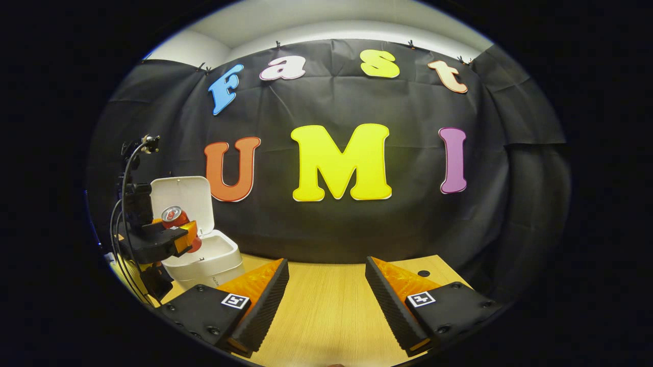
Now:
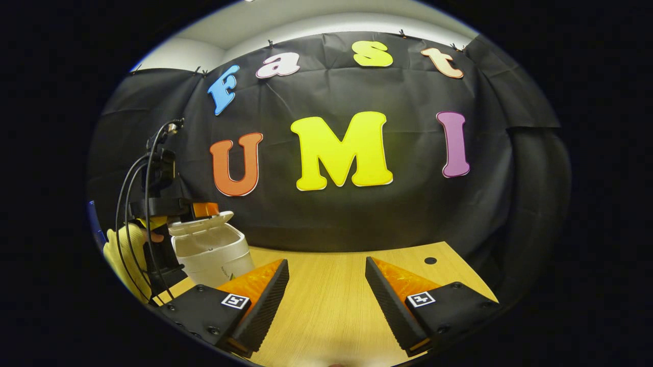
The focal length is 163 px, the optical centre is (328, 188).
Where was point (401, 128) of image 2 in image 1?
[403, 142]
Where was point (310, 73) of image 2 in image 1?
[315, 79]
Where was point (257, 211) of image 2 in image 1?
[250, 219]
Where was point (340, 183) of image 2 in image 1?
[337, 196]
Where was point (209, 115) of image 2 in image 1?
[207, 114]
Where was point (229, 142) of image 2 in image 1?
[225, 144]
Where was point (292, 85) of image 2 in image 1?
[296, 90]
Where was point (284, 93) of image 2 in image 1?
[287, 97]
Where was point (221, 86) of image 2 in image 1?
[223, 85]
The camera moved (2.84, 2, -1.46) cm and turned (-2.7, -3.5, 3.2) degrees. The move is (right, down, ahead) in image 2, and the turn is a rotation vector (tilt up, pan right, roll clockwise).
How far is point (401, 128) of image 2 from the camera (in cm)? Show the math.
In image 1: (403, 142)
Lens distortion: too large to triangulate
Depth by eye ≈ 55.7 cm
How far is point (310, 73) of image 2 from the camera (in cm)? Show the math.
In image 1: (315, 79)
Lens distortion: too large to triangulate
Depth by eye ≈ 59.3 cm
